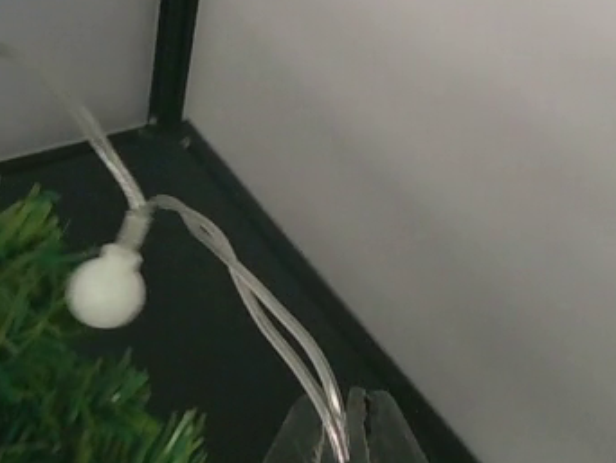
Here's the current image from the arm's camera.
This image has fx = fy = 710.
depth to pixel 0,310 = 19.7 centimetres
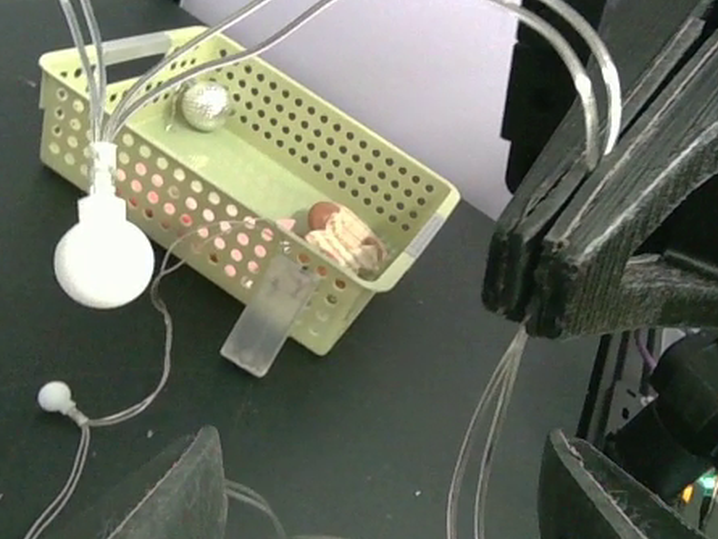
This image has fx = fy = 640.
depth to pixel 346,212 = 59.5 centimetres
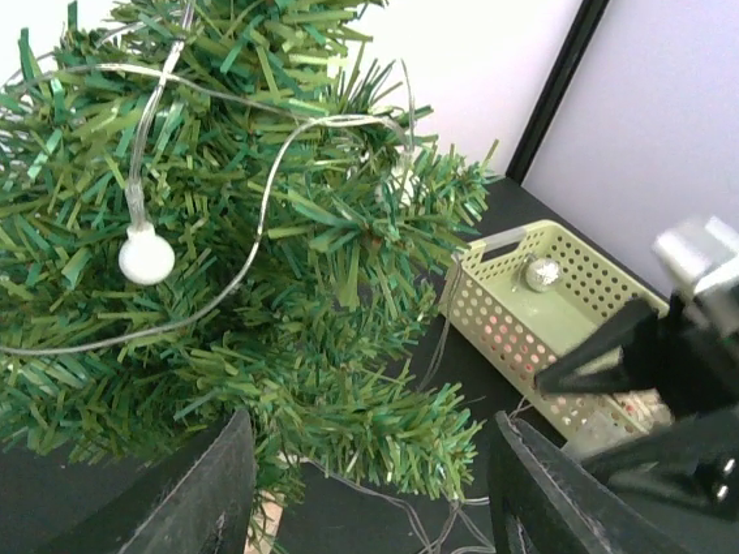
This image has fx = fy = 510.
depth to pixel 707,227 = 22.4 centimetres
